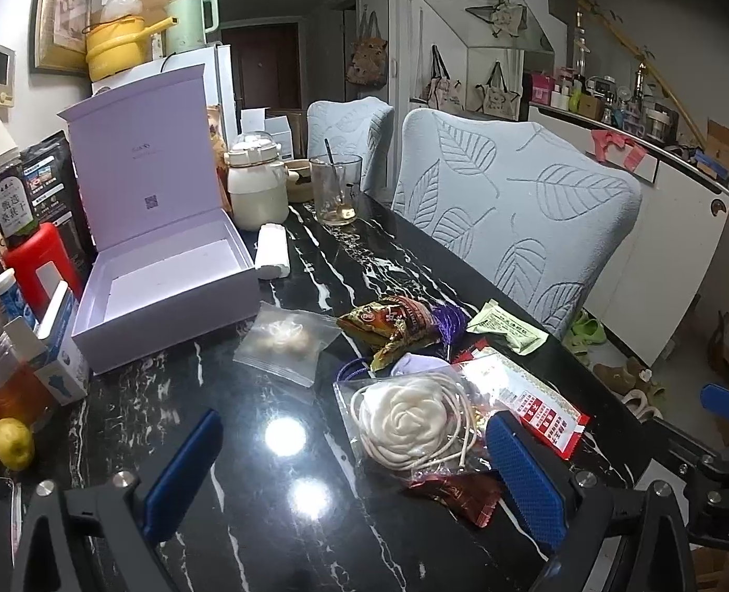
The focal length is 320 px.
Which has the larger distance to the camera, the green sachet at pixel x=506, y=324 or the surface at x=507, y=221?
The surface at x=507, y=221
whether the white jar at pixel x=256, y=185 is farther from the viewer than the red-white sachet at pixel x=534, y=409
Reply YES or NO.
YES
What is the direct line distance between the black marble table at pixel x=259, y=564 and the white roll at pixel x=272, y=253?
35.5 cm
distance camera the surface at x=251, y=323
32.7 cm
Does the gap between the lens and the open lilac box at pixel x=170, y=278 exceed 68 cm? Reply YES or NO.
NO
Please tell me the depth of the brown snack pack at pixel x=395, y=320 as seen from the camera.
26.8 cm
